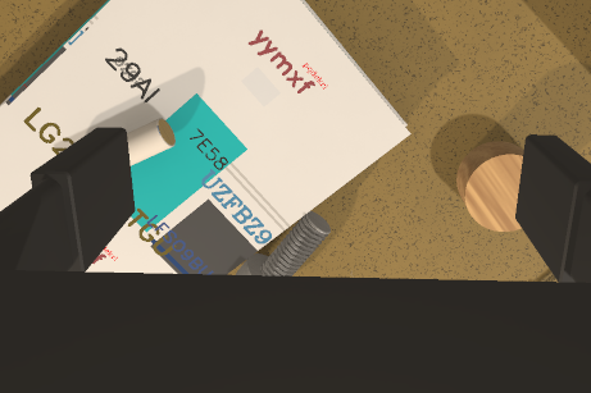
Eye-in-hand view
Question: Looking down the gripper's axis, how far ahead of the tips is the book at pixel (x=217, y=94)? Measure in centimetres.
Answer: 10.4 cm.

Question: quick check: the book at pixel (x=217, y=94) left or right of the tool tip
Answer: Left.

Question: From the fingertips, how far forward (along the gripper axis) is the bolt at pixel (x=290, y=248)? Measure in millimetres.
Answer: 98 mm.

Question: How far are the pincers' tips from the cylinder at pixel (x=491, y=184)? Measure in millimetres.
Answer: 129 mm.

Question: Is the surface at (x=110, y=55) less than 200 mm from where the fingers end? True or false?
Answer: True.

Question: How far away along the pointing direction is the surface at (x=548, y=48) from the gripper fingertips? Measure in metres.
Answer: 0.119 m.

